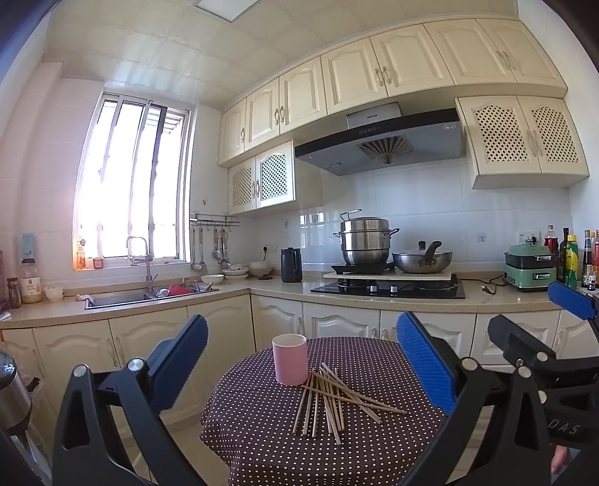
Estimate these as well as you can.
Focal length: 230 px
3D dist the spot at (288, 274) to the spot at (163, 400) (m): 1.47
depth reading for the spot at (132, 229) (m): 1.33
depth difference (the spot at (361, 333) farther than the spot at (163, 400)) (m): 0.91
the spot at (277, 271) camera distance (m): 1.96
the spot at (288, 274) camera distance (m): 1.53
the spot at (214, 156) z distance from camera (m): 1.79
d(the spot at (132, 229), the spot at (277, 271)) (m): 1.23
